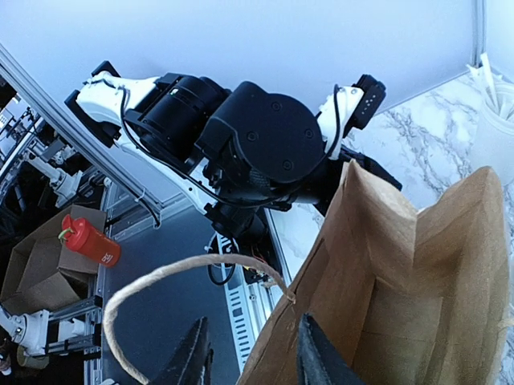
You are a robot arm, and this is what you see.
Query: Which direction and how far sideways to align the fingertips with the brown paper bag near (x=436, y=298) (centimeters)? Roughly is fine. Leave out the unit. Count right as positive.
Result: +28
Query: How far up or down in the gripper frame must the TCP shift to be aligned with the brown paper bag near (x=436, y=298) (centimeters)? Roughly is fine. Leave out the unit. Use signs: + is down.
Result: +20
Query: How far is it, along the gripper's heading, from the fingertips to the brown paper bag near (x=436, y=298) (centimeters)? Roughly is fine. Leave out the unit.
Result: 16
